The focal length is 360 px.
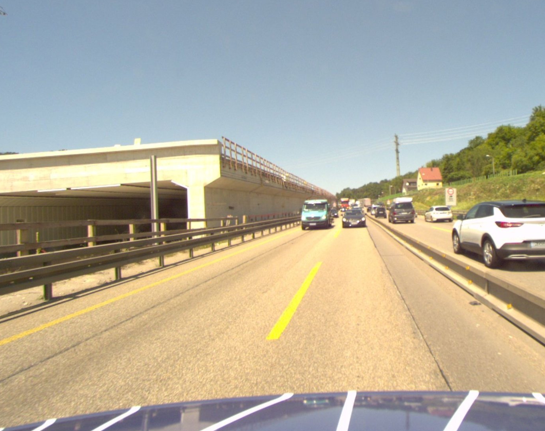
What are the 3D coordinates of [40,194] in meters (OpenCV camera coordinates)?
(-15.97, -1.52, 30.38)

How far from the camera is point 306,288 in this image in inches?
302

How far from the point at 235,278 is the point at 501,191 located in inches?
2203

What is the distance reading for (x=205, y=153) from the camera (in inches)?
985

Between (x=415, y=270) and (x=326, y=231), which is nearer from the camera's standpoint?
(x=415, y=270)

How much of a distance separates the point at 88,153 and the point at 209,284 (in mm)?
20894

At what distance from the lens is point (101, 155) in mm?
26631

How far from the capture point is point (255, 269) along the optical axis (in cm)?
1070

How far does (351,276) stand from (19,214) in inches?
1298

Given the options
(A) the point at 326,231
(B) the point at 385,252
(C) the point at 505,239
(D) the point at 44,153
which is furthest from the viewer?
(D) the point at 44,153

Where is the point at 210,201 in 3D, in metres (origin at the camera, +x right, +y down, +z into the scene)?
(-3.77, -0.91, 25.82)

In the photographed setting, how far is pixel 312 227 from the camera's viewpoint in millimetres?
26537

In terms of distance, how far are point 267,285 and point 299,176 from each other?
47.9 metres

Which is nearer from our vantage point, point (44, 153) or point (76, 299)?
point (76, 299)

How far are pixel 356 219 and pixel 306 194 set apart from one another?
121 ft

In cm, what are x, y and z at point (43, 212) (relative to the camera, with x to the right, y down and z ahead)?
(-1866, -30, 3591)

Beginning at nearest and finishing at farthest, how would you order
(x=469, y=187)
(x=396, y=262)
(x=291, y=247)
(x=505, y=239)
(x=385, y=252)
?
(x=505, y=239) → (x=396, y=262) → (x=385, y=252) → (x=291, y=247) → (x=469, y=187)

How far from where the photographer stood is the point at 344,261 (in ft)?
36.1

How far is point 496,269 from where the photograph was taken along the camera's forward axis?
26.1 ft

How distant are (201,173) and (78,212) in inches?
787

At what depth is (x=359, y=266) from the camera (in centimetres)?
972

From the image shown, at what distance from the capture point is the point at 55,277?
24.9 ft
